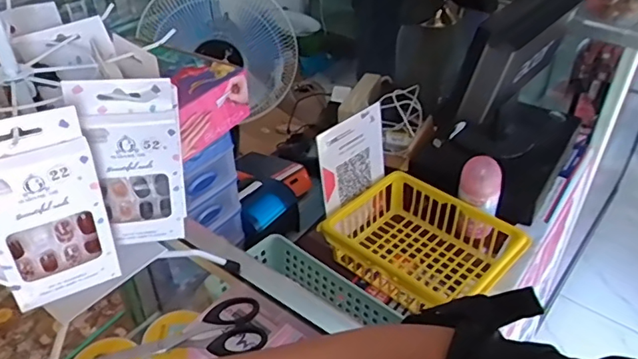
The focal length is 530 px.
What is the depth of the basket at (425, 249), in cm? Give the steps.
Opposite edges: (335, 210), (494, 286)
True span ≈ 27.4 cm
Span in the image = √((494 − 335)² + (286 − 210)²) = 176 px
Distance = focal length × true span / span in the image = 530 × 27.4 / 176 = 82.5 cm
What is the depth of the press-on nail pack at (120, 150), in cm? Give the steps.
Opposite edges: (123, 79), (123, 244)
True span ≈ 11.9 cm
Span in the image = 244 − 79 = 165 px
Distance = focal length × true span / span in the image = 530 × 11.9 / 165 = 38.2 cm
